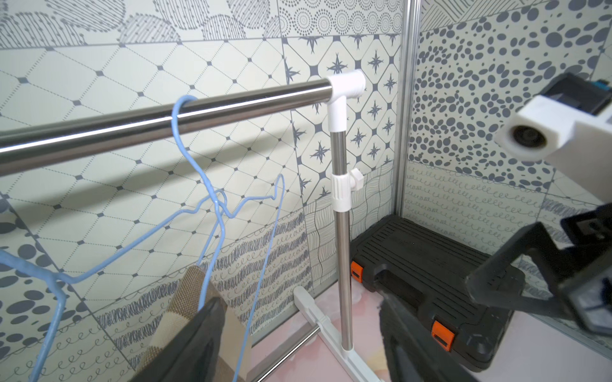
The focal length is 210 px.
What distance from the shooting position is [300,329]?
53.7cm

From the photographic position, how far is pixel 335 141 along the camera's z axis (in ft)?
0.87

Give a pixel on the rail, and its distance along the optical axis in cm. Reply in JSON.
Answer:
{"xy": [133, 129], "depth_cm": 14.5}

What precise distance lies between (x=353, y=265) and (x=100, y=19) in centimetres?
67.5

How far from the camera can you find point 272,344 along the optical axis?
0.52 meters

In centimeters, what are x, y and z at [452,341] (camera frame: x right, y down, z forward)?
(30.7, 29.6, 43.5)

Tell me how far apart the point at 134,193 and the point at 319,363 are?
484 mm

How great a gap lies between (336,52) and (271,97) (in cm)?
35.8

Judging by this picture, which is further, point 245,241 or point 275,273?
point 275,273

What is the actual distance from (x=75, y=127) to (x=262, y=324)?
580 millimetres

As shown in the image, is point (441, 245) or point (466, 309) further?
point (441, 245)

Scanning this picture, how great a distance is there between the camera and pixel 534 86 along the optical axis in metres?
0.43

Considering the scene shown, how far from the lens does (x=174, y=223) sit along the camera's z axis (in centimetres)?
37.2

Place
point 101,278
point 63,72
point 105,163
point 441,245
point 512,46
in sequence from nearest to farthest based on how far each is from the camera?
point 63,72 → point 105,163 → point 101,278 → point 512,46 → point 441,245

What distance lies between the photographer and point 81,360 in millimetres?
349

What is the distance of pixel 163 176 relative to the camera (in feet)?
1.12

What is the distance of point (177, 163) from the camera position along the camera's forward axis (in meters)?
0.35

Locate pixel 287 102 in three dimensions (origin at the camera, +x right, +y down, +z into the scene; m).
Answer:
(-0.014, -0.076, 0.207)
